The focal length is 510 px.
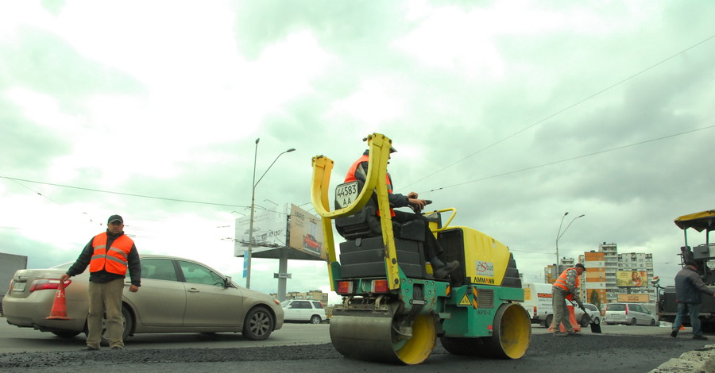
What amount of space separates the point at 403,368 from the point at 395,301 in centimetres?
67

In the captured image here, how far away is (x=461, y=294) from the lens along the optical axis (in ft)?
19.9

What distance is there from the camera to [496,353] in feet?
20.9

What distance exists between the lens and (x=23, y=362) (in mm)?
4457

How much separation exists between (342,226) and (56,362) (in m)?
3.00

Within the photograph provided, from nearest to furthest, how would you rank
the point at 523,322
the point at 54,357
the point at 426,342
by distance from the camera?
the point at 54,357 → the point at 426,342 → the point at 523,322

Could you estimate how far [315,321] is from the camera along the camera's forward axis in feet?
101

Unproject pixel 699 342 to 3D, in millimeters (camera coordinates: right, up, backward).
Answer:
(6235, -2846, -9305)

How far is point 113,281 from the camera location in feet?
21.0

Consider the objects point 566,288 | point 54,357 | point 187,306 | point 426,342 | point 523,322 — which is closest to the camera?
point 54,357

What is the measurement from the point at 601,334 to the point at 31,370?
1165 centimetres

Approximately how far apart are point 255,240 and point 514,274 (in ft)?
148

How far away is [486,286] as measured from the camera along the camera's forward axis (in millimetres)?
6457

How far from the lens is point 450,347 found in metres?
6.99

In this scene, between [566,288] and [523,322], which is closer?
[523,322]

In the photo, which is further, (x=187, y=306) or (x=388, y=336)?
(x=187, y=306)

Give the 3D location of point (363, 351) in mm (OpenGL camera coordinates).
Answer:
(64, -1771, -5457)

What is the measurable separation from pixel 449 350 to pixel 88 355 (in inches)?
175

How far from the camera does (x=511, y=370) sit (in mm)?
5387

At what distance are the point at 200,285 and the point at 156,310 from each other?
0.89 metres

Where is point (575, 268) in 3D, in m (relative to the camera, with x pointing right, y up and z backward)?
(4.88, -1.84, -11.41)

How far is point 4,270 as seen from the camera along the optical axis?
24625mm

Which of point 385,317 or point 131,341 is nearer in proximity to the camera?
point 385,317
